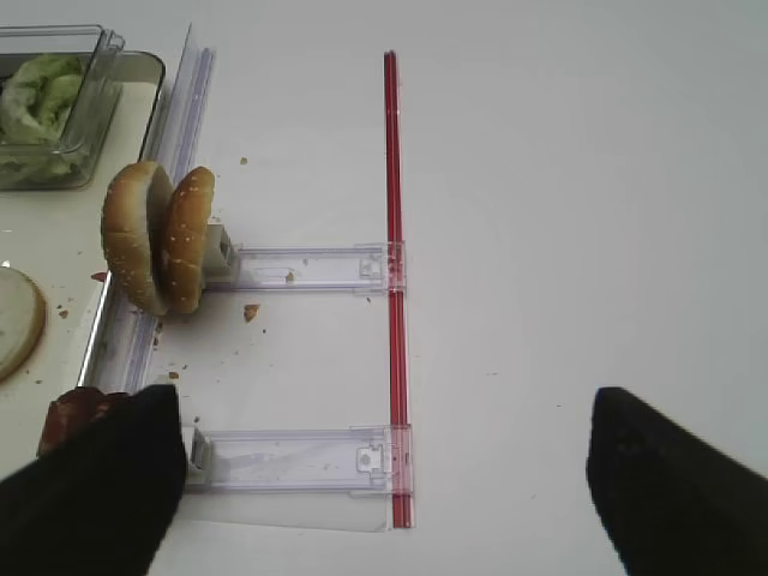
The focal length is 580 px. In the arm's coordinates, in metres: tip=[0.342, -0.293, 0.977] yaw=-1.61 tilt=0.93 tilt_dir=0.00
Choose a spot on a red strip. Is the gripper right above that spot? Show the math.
Red strip: at (399, 375)
Where the gripper would land: (408, 556)
Offset right in the image ≈ -0.004 m
Offset up in the image ≈ 0.102 m
Image right, in the arm's axes = (cos(yaw), sin(yaw)) = (cos(-1.61), sin(-1.61)) = (-0.039, -0.999)
Image up, in the arm's axes = (-sin(yaw), cos(yaw)) = (0.999, -0.039)
Move = offset right × image right + offset up × image up = -0.004 × (-0.039, -0.999) + 0.102 × (0.999, -0.039) = (0.102, 0.000) m
New position = tip + move = (0.342, -0.293) + (0.102, 0.000) = (0.444, -0.293) m
Length of the move = √(0.102² + 0.000²) = 0.102 m
Lined up (within 0.02 m)? 0.102 ≥ 0.02, so no
